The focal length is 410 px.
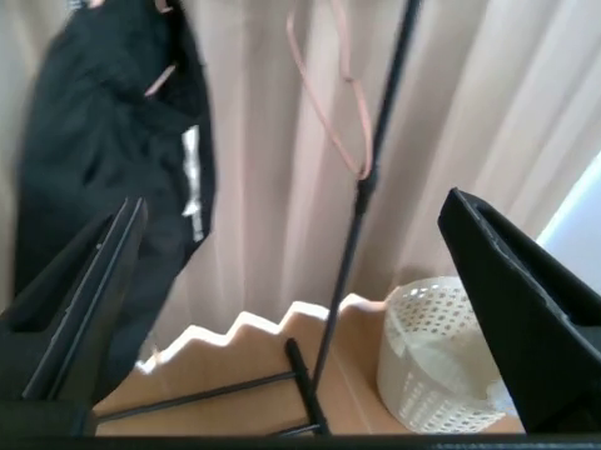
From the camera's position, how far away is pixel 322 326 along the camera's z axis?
1470mm

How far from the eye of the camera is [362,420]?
4.037 ft

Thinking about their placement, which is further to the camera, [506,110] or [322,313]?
[322,313]

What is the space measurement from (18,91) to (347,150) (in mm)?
706

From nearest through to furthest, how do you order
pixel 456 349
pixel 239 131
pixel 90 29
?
pixel 90 29, pixel 239 131, pixel 456 349

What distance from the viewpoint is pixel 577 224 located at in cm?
143.2

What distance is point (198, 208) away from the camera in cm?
61.6

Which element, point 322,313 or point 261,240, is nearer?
point 261,240

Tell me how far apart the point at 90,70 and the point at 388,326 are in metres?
0.950

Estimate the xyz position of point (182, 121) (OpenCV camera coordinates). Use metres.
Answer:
(-0.155, -0.135, 0.520)

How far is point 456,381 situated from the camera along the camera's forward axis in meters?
1.315

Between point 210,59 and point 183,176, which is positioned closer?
point 183,176

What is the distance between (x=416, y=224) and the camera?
4.205 ft

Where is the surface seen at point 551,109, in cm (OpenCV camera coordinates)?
(62.3, -29.0, 107.6)

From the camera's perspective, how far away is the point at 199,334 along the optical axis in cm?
137.1

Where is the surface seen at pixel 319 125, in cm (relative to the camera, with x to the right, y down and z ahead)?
(4.2, -22.9, 94.9)

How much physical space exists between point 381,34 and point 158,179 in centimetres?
56.1

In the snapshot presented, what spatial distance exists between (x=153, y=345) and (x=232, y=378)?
27.1 cm

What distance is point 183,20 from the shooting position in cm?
53.3

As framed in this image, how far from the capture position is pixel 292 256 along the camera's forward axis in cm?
121.9

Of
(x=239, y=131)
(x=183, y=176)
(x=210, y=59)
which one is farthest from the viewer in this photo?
(x=239, y=131)

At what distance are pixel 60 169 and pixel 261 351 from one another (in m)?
1.111

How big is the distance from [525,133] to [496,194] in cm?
21.3
